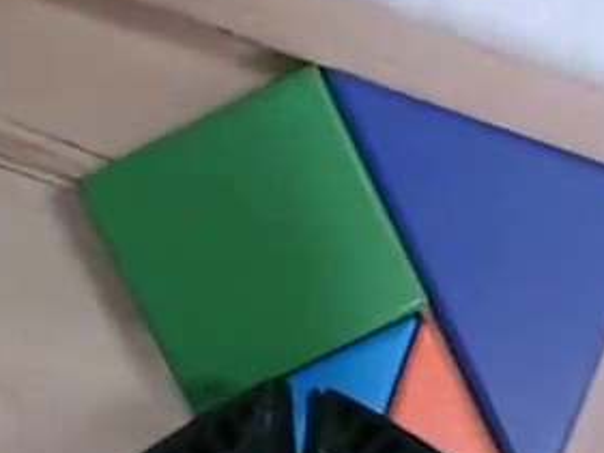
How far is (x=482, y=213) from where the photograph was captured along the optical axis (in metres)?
0.126

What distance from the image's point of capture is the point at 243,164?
126mm

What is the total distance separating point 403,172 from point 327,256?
0.048 feet

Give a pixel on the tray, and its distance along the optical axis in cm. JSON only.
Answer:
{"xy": [278, 16], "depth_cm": 12.7}

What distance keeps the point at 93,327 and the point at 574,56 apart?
0.076 m

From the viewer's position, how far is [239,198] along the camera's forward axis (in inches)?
4.98

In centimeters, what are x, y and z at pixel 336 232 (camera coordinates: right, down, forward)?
(0.4, 0.1, 12.6)

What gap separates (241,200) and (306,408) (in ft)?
0.093

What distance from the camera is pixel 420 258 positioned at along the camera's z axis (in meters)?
0.126

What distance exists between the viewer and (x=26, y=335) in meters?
0.135

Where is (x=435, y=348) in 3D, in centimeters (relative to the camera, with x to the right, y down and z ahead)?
(1.8, 1.6, 12.7)

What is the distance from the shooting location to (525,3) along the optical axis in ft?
0.434

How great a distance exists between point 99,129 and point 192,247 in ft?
0.069

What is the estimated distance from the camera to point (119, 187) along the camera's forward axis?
0.417 ft

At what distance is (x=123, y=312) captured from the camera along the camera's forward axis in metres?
0.135
